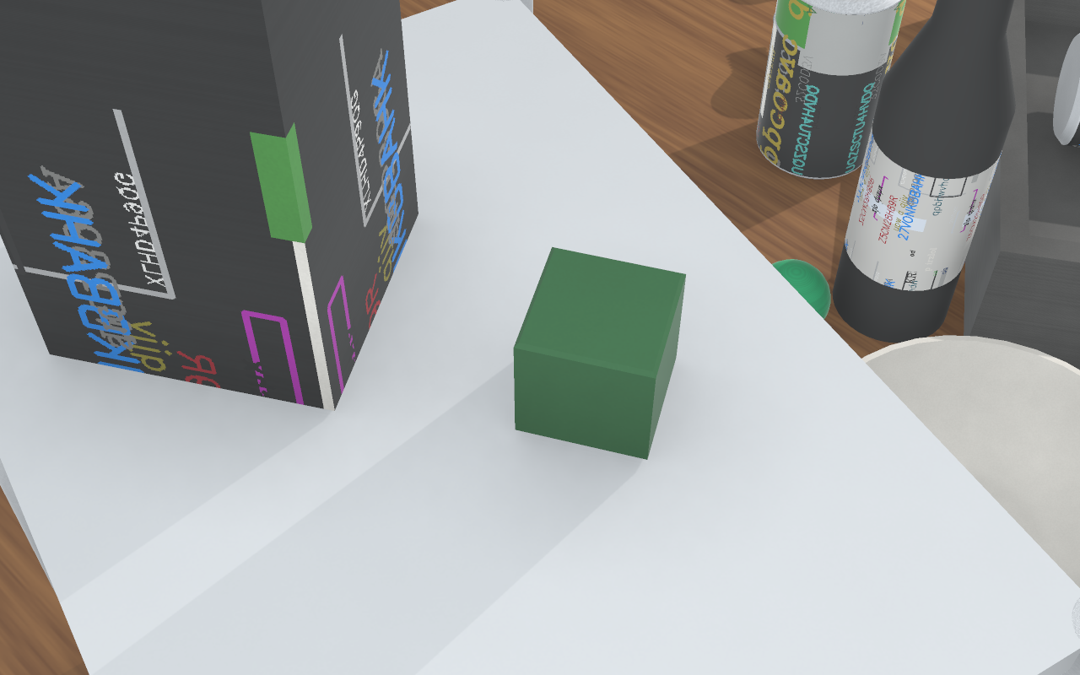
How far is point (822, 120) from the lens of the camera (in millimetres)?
763

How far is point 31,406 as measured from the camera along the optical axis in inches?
13.52

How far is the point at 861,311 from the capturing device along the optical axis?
716mm

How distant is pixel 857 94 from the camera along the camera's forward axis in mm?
750

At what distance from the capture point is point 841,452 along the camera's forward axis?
335mm

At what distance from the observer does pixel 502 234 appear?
0.382 metres

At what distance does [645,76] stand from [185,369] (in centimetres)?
56.4

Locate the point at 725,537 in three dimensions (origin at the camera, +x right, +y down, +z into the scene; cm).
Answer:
(4.2, 4.6, 32.0)

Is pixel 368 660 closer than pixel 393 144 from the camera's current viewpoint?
Yes

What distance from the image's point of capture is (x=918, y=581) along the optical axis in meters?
0.312

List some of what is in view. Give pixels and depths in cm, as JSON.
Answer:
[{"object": "block", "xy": [597, 352], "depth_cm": 31.2}]

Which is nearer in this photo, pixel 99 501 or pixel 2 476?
pixel 99 501

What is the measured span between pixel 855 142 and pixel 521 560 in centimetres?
52.3

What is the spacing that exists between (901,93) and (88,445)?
0.415 metres

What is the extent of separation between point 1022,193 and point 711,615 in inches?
17.61

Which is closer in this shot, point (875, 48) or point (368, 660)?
point (368, 660)

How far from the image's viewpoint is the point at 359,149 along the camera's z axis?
0.323m

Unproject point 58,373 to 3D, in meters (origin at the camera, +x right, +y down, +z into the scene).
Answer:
(-0.120, 0.009, 0.350)
